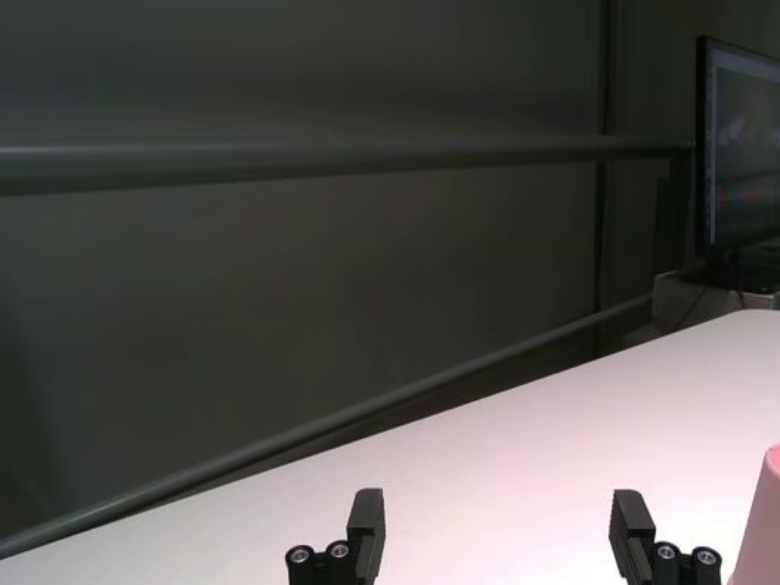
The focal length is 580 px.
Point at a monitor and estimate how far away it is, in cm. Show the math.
Position in the image: (754, 98)
Endpoints: (753, 242), (756, 53)
Size in the image = √((756 - 753)² + (242 - 53)²) = 189 px
Real size ≈ 35.7 cm
Distance = focal length × real size / size in the image = 580 × 35.7 / 189 = 109.6 cm
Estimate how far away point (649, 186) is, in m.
1.60
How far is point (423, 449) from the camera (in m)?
0.46
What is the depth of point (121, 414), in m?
0.76
